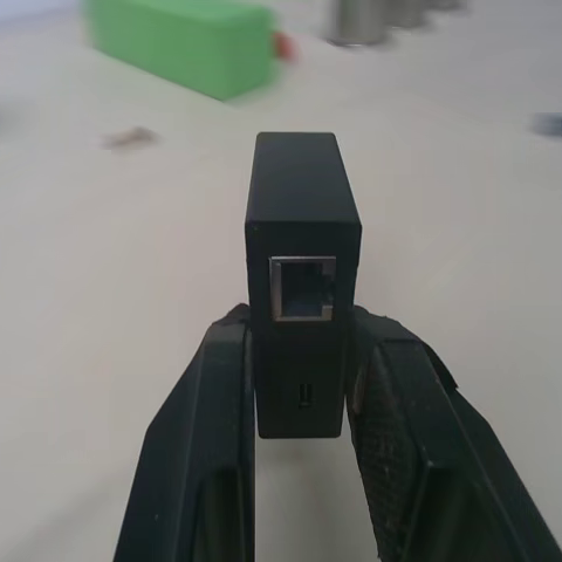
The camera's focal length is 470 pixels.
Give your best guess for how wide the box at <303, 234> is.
0.019 metres
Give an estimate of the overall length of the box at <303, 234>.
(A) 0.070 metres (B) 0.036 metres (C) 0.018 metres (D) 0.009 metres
A
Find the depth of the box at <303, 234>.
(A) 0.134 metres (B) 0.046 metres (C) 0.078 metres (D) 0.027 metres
C
